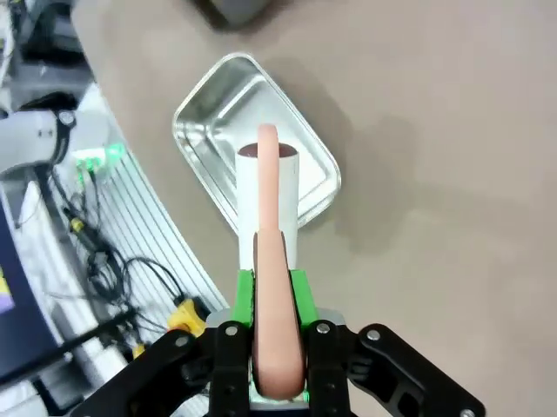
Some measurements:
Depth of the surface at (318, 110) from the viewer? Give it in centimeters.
Somewhere near 32.2 centimeters.
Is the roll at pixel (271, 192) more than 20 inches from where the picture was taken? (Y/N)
N
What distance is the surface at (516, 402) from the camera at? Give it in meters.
Depth: 0.262 meters.
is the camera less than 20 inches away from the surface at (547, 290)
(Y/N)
Y
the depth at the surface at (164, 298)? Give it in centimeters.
It's about 67.5 centimeters away.
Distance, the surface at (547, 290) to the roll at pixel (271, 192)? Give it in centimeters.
I get 31.2 centimeters.
